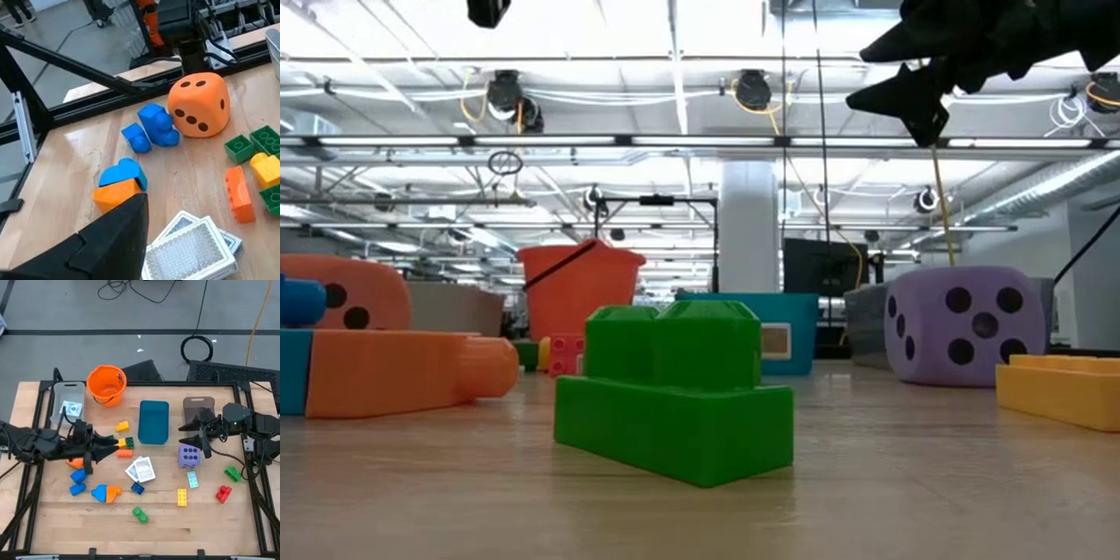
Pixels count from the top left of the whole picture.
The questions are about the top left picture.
<question>Camera-to-white cards at (187,253) range?</question>
<answer>Depth: 12.5 in.</answer>
<question>Compute the depth of the surface at (37,168) in camera coordinates.</question>
<answer>The camera is 25.4 in from the surface at (37,168).</answer>
<question>How far into the scene is the surface at (178,6), counting from the camera?</question>
<answer>23.1 in or so.</answer>
<question>Tell me the distance between the camera and the surface at (62,278).</question>
<answer>Roughly 2.1 in.</answer>
<question>How far is the white cards at (187,253) located from the surface at (255,276)?</question>
<answer>I'd say 2.9 in.</answer>
